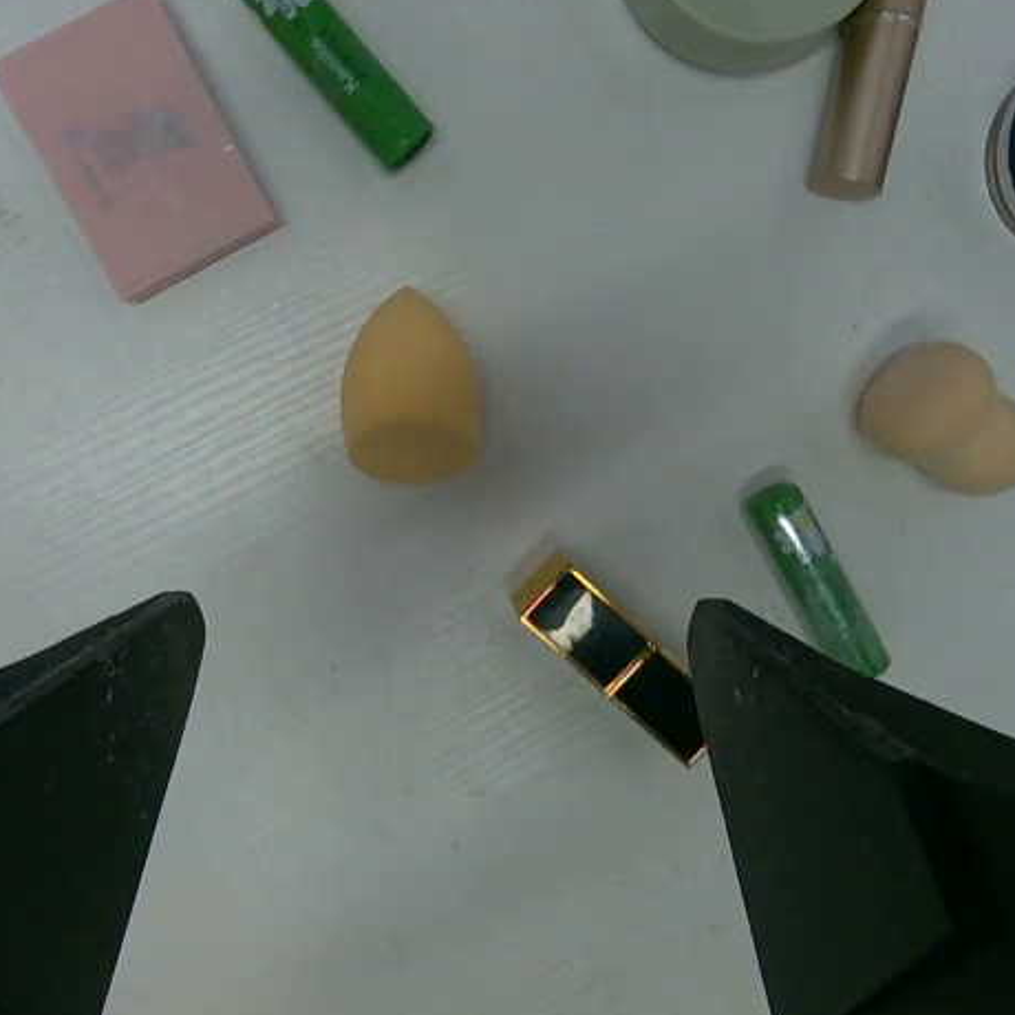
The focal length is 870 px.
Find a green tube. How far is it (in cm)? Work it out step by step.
Location: (334, 65)
Edges: (307, 79), (358, 36)
Apparent span = √((358 - 307)² + (79 - 36)²) = 67 px
Real span ≈ 1.8 cm
Distance = focal length × real span / apparent span = 870 × 1.8 / 67 = 23.4 cm
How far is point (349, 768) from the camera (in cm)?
28.1
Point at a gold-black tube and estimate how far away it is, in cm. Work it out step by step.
Location: (616, 658)
Edges: (596, 686), (642, 636)
Apparent span = √((642 - 596)² + (686 - 636)²) = 68 px
Real span ≈ 2.1 cm
Distance = focal length × real span / apparent span = 870 × 2.1 / 68 = 26.9 cm
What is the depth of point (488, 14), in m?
0.254
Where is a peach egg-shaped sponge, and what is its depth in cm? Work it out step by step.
Location: (413, 389)
Edges: (411, 290), (411, 484)
Apparent span = 484 - 290 = 194 px
Real span ≈ 5.7 cm
Distance = focal length × real span / apparent span = 870 × 5.7 / 194 = 25.6 cm
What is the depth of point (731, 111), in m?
0.263
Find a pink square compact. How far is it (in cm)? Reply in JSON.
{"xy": [135, 137], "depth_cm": 24.4}
